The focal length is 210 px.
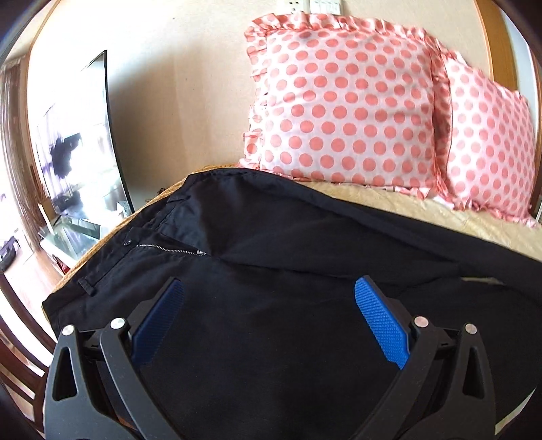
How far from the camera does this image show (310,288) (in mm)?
188

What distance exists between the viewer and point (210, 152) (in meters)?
0.624

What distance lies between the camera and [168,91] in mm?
536

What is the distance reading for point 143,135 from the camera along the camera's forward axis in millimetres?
645

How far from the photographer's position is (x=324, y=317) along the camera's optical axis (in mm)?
159

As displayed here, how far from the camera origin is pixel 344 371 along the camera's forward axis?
0.116 meters

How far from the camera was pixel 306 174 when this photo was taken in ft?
1.421

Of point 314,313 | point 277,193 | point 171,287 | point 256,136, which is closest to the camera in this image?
point 171,287

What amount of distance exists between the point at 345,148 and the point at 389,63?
0.240 meters

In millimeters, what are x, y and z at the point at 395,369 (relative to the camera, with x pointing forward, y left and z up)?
(107, -97, -115)

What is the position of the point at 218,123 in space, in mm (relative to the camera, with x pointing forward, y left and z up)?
(564, 158, 297)

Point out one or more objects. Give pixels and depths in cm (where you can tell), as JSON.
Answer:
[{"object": "dark screen", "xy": [78, 152]}, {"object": "cream bed cover", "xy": [440, 220], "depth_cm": 28.3}]

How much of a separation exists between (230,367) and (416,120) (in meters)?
0.513

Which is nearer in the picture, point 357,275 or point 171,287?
point 171,287

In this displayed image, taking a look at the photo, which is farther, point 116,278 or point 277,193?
point 277,193

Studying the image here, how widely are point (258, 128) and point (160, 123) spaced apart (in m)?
0.395

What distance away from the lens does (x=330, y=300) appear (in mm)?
172

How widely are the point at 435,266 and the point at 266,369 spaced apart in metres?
0.209
